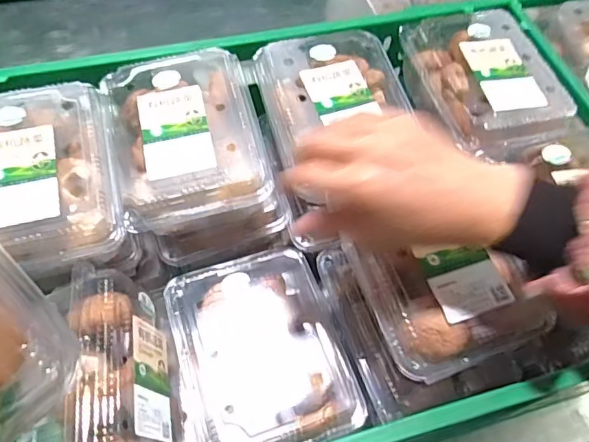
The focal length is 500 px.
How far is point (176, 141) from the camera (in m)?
0.428
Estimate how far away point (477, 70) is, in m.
0.487
